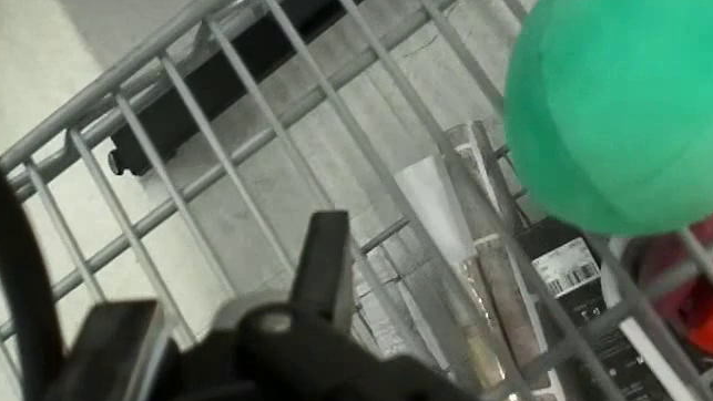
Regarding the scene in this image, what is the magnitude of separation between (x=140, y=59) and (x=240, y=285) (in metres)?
0.79

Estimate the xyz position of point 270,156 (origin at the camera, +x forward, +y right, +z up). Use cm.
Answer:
(103.4, -10.7, 5.6)

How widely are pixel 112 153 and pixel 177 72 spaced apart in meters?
0.81

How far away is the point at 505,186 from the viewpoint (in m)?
0.78

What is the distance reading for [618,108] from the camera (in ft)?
0.61

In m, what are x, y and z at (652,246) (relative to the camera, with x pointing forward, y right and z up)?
(0.619, 0.231, -0.036)

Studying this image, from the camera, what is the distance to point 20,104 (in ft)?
3.82

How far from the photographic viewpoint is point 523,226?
0.77 metres

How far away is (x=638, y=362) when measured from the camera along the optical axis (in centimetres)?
64.5

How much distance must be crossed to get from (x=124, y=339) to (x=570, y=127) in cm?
12.1

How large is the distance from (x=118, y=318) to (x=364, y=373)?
1.47 inches

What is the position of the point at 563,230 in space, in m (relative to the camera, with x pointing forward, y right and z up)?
(0.691, 0.179, -0.026)

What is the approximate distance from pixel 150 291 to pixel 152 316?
3.255 feet

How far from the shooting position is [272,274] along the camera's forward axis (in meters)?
1.02

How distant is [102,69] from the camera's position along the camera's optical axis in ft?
3.68

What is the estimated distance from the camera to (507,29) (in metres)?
0.95

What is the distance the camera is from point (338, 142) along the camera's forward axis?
1.01 meters

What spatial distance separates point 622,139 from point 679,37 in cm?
2.8
